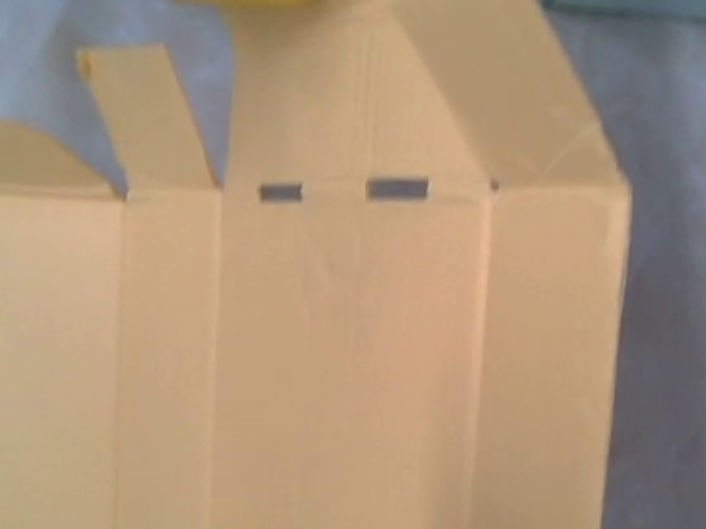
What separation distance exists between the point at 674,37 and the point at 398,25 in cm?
21.6

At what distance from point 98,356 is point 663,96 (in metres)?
0.259

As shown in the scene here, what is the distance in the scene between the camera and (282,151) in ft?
0.682

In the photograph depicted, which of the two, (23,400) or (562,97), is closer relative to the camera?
(562,97)

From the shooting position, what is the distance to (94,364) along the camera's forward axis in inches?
9.99

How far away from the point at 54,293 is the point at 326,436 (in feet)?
0.402

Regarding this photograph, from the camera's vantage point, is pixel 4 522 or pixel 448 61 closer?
pixel 448 61

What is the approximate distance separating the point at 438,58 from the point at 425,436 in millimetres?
81

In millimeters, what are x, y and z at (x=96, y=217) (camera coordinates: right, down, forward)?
(-84, -15, 257)

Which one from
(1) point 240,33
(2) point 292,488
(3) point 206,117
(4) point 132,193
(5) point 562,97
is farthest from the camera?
(3) point 206,117

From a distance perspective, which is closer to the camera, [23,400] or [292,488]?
[292,488]

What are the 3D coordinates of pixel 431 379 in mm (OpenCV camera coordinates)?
(17, 25, 161)

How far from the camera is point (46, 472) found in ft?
0.839

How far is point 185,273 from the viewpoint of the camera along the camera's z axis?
9.26 inches

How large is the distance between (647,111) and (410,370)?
0.220 m

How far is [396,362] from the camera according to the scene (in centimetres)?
17.0

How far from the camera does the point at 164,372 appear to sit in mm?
238

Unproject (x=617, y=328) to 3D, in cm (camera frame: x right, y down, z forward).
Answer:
(4.5, 1.1, 12.3)

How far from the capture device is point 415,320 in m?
0.167

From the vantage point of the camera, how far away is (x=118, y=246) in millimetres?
256

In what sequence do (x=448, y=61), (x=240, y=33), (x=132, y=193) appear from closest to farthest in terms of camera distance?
(x=448, y=61)
(x=240, y=33)
(x=132, y=193)

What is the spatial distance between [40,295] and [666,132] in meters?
0.262

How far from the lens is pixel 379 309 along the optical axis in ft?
0.578
